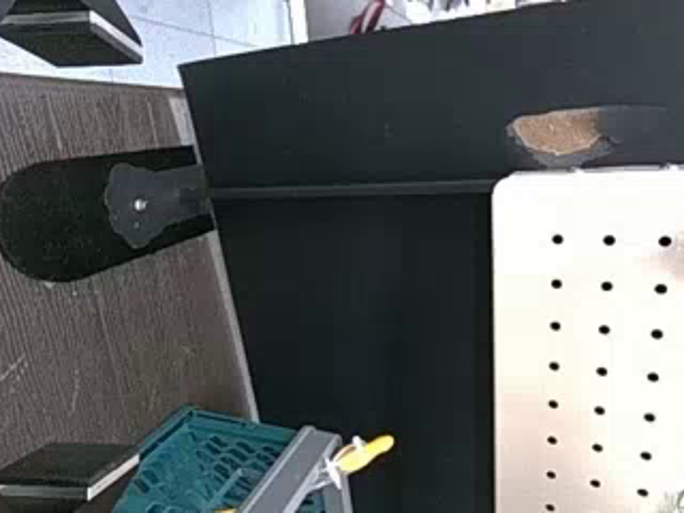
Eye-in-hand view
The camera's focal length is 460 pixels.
The spot at (475, 135) is further than the spot at (680, 122) by how much?
(a) 26 millimetres
(b) 55 millimetres
(c) 12 millimetres
(b)
Give me the range from the camera to the spot at (507, 180).
(a) 281 millimetres
(b) 152 millimetres
(c) 82 millimetres
(a)
In this image, is the spot at (238, 88) over 900 millimetres away from the camera?
(a) Yes
(b) No
(b)
I want to know how far the spot at (518, 159) is from the camera.
(a) 138 millimetres
(b) 64 millimetres
(c) 299 millimetres
(c)
